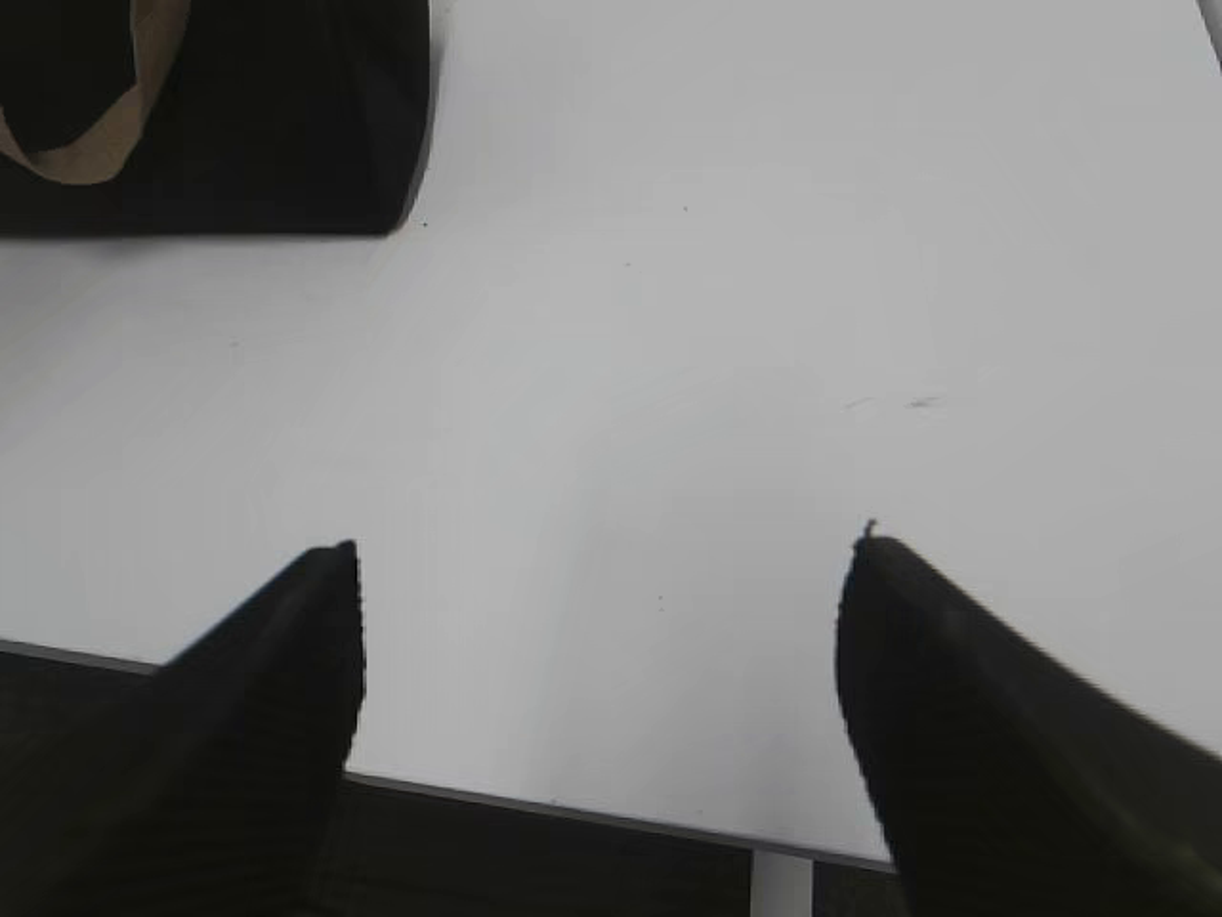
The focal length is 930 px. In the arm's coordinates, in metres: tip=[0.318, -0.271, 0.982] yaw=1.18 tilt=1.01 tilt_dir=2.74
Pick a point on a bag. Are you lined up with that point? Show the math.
Bag: at (287, 123)
Going straight down, the gripper lands at: (584, 879)
Error right in the picture ≈ -0.128 m
Error up in the picture ≈ 0.286 m
Picture right, in the arm's axes = (cos(yaw), sin(yaw)) = (cos(1.18), sin(1.18)) = (0.381, 0.925)
Picture up, in the arm's axes = (-sin(yaw), cos(yaw)) = (-0.925, 0.381)
Move = error right × picture right + error up × picture up = -0.128 × (0.381, 0.925) + 0.286 × (-0.925, 0.381) = (-0.313, -0.009) m
New position = tip + move = (0.318, -0.271) + (-0.313, -0.009) = (0.005, -0.280) m
Length of the move = √((-0.313)² + (-0.009)²) = 0.313 m
Lined up (within 0.02 m)? 0.313 ≥ 0.02, so no
